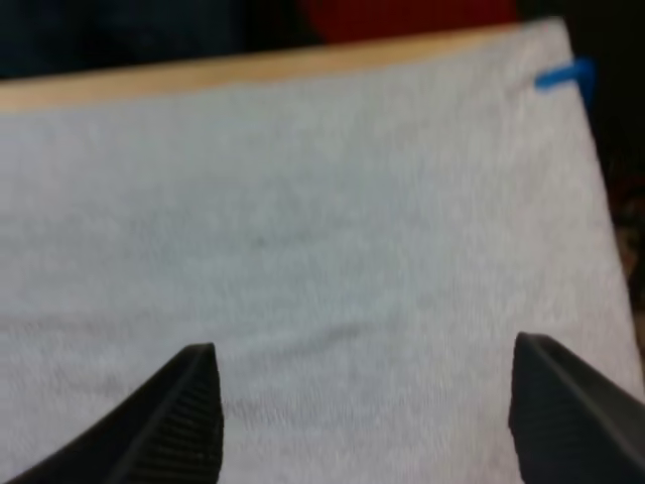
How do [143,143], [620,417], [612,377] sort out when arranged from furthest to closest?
[143,143] > [612,377] > [620,417]

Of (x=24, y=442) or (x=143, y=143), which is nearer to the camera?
(x=24, y=442)

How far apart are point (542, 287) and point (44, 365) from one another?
1.345ft

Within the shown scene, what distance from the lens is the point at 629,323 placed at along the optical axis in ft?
1.506

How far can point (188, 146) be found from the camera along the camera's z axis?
1.995ft

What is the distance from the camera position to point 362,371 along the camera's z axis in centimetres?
47.1

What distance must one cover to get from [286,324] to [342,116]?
0.219 m

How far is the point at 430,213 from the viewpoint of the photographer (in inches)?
20.91

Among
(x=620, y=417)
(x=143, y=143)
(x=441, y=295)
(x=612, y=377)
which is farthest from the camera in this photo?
(x=143, y=143)

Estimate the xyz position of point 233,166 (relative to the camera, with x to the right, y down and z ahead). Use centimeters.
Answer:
(-9.2, -8.1, 58.8)

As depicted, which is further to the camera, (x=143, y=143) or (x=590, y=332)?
(x=143, y=143)

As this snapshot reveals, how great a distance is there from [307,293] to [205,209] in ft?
0.445

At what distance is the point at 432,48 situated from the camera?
24.51 inches

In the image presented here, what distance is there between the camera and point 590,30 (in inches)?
34.20

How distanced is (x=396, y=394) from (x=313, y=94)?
314 mm

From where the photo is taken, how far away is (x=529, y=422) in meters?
0.112

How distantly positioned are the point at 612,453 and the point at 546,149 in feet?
1.645

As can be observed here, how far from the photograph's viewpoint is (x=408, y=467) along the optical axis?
43.2cm

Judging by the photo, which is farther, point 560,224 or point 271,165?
point 271,165

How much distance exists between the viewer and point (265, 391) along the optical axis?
1.555 ft

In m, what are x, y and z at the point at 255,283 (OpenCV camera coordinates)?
(-0.063, 0.028, 0.523)

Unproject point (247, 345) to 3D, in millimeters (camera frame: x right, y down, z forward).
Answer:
(-67, 76, 496)

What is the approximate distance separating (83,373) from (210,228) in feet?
0.528
